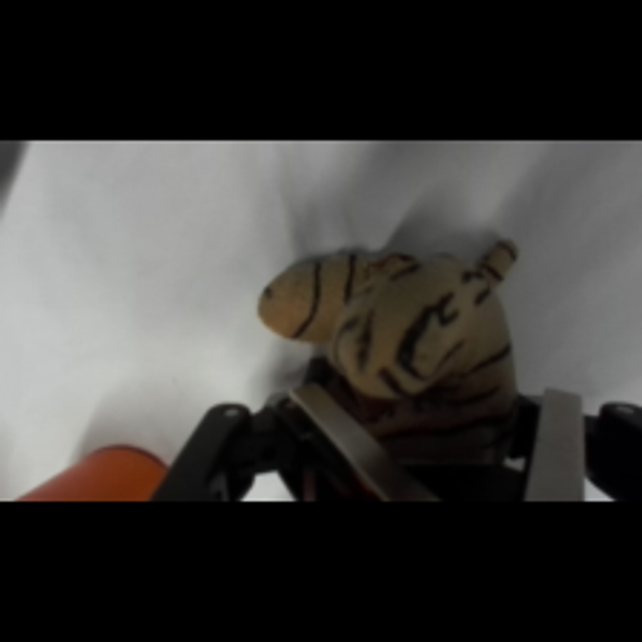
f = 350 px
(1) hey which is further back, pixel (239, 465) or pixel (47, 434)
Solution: pixel (47, 434)
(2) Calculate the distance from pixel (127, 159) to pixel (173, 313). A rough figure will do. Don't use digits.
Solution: six centimetres
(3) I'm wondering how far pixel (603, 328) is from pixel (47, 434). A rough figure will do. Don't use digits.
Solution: twenty-five centimetres
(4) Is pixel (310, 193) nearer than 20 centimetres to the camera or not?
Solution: yes
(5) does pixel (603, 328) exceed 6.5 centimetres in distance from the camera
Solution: yes
